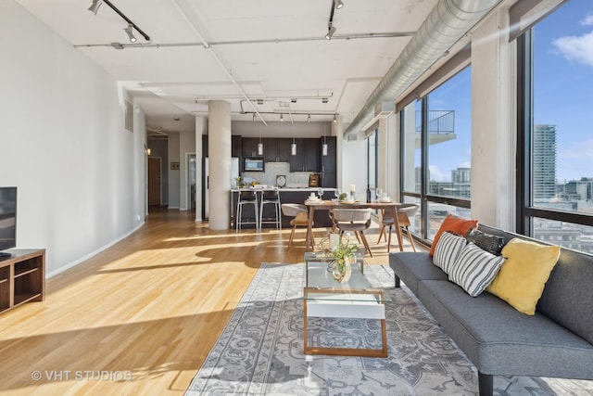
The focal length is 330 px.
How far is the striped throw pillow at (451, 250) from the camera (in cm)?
292.2
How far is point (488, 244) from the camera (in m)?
2.663
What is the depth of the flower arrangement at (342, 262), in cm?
275.6
